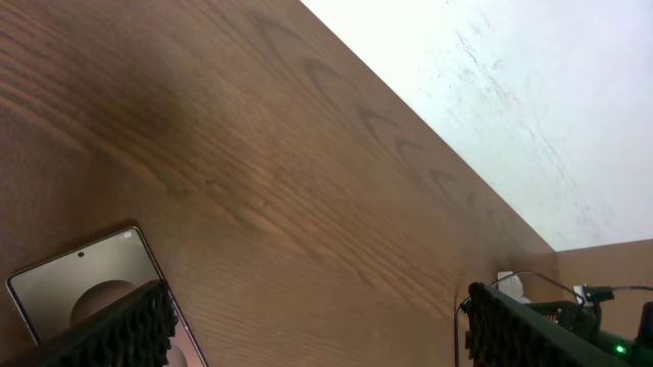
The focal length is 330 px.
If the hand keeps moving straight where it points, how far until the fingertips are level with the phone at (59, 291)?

Roughly 8.9 centimetres.

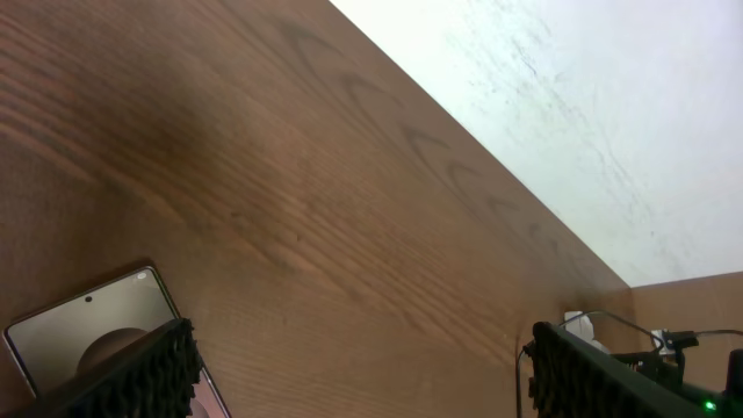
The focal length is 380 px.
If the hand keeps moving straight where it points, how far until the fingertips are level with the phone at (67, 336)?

Roughly 8.9 centimetres.

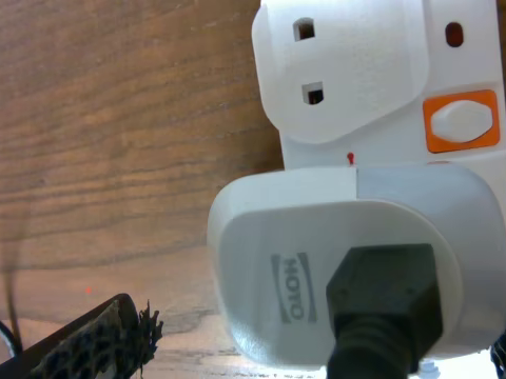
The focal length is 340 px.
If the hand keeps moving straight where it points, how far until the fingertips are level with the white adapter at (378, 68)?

Roughly 2.6 centimetres.

